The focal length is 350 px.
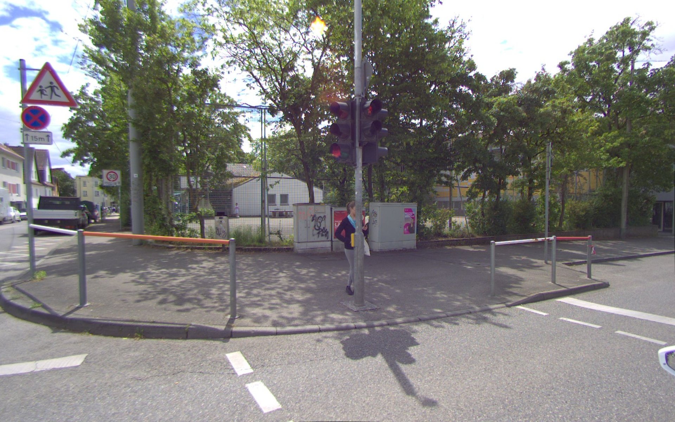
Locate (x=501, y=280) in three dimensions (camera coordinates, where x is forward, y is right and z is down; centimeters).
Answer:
(695, 323, 129)

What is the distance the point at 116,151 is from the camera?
815 inches

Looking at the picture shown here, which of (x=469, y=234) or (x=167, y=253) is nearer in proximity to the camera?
(x=167, y=253)

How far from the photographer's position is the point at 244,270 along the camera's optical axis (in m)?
6.91

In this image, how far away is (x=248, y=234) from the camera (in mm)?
10739

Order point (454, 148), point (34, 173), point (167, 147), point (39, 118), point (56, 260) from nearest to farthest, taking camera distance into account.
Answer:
point (39, 118) < point (56, 260) < point (167, 147) < point (454, 148) < point (34, 173)

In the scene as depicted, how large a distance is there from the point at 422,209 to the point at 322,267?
6707 millimetres

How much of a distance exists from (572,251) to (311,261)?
970 centimetres

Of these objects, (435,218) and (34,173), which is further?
(34,173)

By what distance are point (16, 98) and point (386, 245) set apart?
9.35m

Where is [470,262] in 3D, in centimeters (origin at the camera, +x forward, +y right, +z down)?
(886, 334, 120)

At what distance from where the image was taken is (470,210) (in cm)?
1576

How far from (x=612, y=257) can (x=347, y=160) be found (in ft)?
37.6

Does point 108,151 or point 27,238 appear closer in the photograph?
point 27,238

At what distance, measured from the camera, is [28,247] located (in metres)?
11.2

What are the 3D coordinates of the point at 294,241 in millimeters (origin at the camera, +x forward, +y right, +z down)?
(10083, -1345, 768)

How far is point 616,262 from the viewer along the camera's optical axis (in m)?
10.9

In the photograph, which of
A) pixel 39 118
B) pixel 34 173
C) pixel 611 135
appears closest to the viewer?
pixel 39 118

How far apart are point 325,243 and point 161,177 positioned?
6.50 metres

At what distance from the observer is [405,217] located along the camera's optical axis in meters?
11.7

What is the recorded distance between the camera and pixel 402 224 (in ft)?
38.2

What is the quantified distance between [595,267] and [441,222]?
5704mm

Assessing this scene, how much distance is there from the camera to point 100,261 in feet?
24.3
